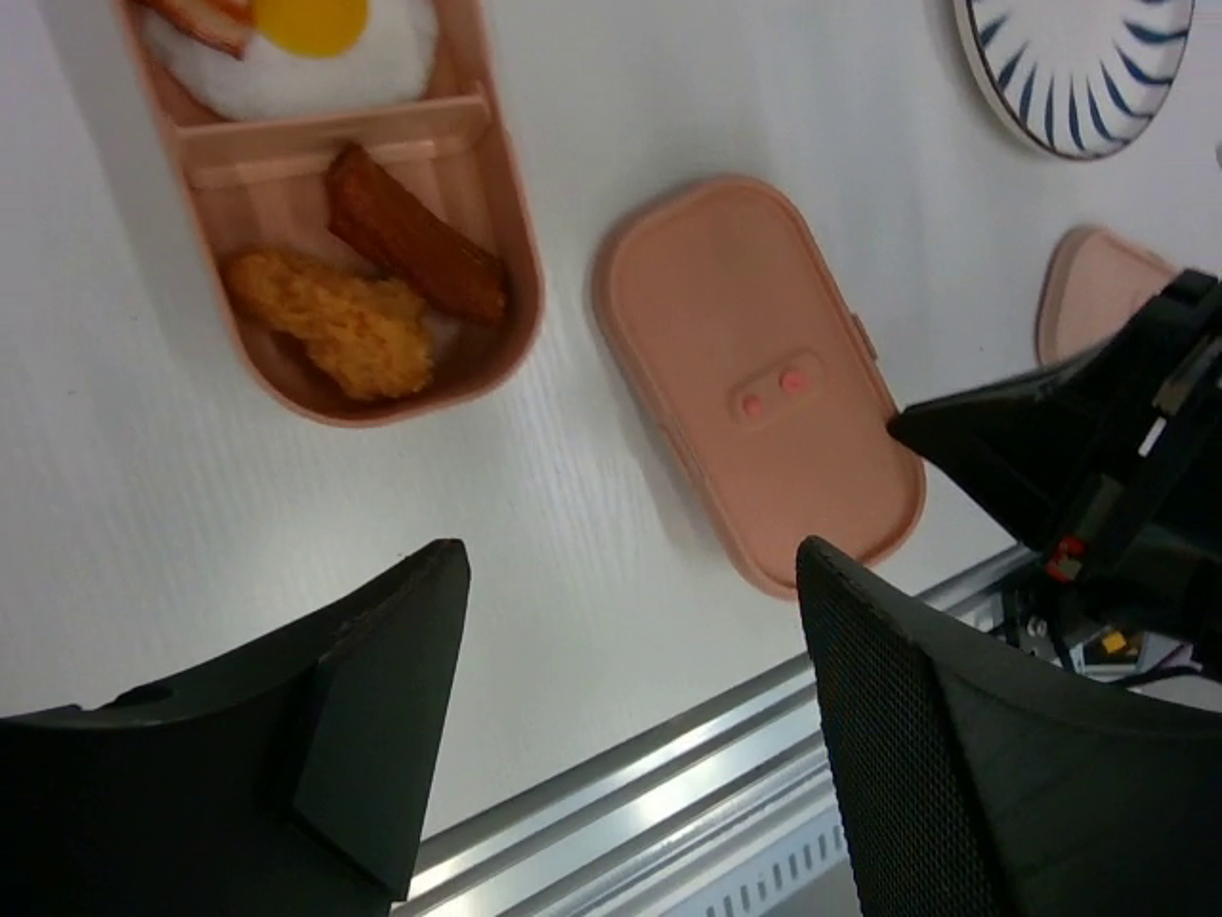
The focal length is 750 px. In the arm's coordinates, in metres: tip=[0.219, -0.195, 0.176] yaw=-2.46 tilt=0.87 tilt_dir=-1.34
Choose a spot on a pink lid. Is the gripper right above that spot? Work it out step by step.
Pink lid: at (736, 339)
Where the gripper would land: (435, 467)
Gap right in the image ~ 0.132 m
Gap up in the image ~ 0.052 m
Image right, in the arm's axes = (cos(yaw), sin(yaw)) = (cos(-2.46), sin(-2.46)) = (-0.777, -0.630)
Image up, in the arm's axes = (-sin(yaw), cos(yaw)) = (0.630, -0.777)
Move = gap right * image right + gap up * image up = 0.132 * (-0.777, -0.630) + 0.052 * (0.630, -0.777) = (-0.070, -0.124) m
New position = tip + move = (0.219, -0.195) + (-0.070, -0.124) = (0.149, -0.319) m
Length of the move = sqrt((-0.070)**2 + (-0.124)**2) = 0.142 m
Lined up (within 0.02 m)? 0.142 >= 0.02, so no
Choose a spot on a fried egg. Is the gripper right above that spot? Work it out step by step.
Fried egg: at (319, 56)
Where the gripper would land: (435, 467)
Gap right in the image ~ -0.038 m
Gap up in the image ~ 0.142 m
Image right, in the arm's axes = (cos(yaw), sin(yaw)) = (cos(-2.46), sin(-2.46)) = (-0.777, -0.630)
Image up, in the arm's axes = (-sin(yaw), cos(yaw)) = (0.630, -0.777)
Move = gap right * image right + gap up * image up = -0.038 * (-0.777, -0.630) + 0.142 * (0.630, -0.777) = (0.119, -0.086) m
New position = tip + move = (0.219, -0.195) + (0.119, -0.086) = (0.338, -0.281) m
Length of the move = sqrt(0.119**2 + (-0.086)**2) = 0.147 m
Lined up (within 0.02 m)? 0.147 >= 0.02, so no
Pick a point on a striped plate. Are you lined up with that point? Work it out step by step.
Striped plate: at (1075, 71)
Where the gripper would land: (435, 467)
Gap right in the image ~ 0.366 m
Gap up in the image ~ 0.209 m
Image right, in the arm's axes = (cos(yaw), sin(yaw)) = (cos(-2.46), sin(-2.46)) = (-0.777, -0.630)
Image up, in the arm's axes = (-sin(yaw), cos(yaw)) = (0.630, -0.777)
Move = gap right * image right + gap up * image up = 0.366 * (-0.777, -0.630) + 0.209 * (0.630, -0.777) = (-0.153, -0.393) m
New position = tip + move = (0.219, -0.195) + (-0.153, -0.393) = (0.066, -0.588) m
Length of the move = sqrt((-0.153)**2 + (-0.393)**2) = 0.422 m
Lined up (within 0.02 m)? 0.422 >= 0.02, so no
